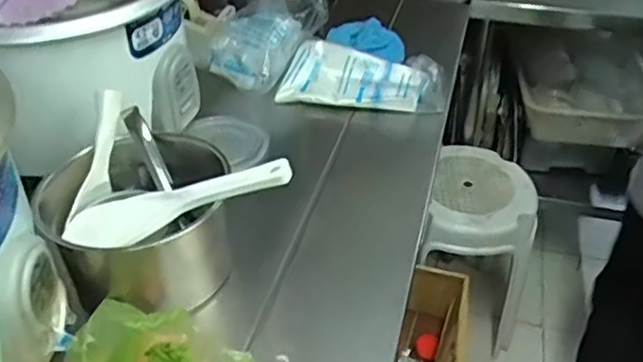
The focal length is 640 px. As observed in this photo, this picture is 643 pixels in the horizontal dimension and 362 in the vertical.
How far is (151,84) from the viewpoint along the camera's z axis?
2.689ft

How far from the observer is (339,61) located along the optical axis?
1.05m

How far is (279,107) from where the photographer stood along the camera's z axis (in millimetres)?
1049

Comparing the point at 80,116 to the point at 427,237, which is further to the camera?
the point at 427,237

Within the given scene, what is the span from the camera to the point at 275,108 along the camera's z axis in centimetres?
105.3

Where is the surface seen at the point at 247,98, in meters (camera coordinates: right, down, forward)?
(-0.122, -0.137, 1.062)

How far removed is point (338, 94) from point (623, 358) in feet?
2.75

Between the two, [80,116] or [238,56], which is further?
[238,56]

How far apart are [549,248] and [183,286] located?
1479 millimetres

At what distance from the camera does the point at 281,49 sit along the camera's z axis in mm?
1033

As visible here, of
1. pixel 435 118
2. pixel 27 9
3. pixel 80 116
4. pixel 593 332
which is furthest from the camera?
pixel 593 332

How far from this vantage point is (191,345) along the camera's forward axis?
1.949 ft

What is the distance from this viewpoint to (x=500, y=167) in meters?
1.54

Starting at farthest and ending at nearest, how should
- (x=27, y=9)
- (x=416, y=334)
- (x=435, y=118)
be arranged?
(x=416, y=334) > (x=435, y=118) > (x=27, y=9)

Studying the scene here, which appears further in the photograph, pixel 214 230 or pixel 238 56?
pixel 238 56

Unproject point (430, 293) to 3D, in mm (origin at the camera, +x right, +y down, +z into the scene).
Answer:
(230, 237, 1342)

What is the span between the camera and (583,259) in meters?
1.91

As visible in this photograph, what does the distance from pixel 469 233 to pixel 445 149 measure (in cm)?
27.5

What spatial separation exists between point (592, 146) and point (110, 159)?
136.3 centimetres

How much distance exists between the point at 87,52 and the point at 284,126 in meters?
0.37

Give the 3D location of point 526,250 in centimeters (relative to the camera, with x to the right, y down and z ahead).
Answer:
(46.6, 15.9, 143.9)

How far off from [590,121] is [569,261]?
529mm

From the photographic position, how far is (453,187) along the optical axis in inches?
58.16
